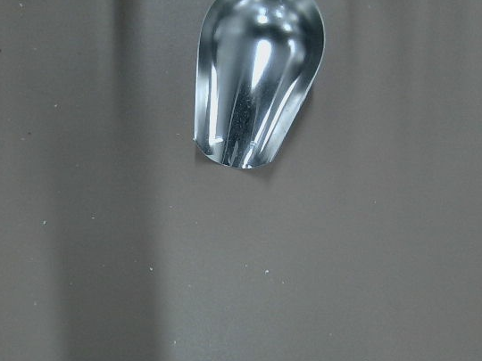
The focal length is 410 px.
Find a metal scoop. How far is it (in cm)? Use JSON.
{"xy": [261, 39], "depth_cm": 33.0}
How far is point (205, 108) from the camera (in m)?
0.34
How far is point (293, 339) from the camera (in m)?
0.37
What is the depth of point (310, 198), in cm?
36.1
